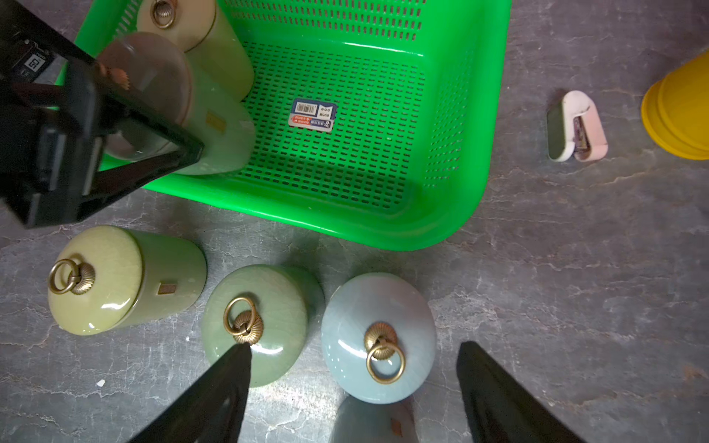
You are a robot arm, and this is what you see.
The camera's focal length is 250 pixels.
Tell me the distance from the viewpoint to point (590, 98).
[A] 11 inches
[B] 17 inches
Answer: [A] 11 inches
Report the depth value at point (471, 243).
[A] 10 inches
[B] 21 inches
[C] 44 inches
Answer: [A] 10 inches
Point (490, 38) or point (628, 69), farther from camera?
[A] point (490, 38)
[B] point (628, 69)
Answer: [B] point (628, 69)
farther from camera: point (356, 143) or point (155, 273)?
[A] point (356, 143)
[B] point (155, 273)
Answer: [A] point (356, 143)
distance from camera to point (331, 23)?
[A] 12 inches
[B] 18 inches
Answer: [A] 12 inches
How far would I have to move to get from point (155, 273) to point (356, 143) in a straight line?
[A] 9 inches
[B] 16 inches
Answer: [A] 9 inches
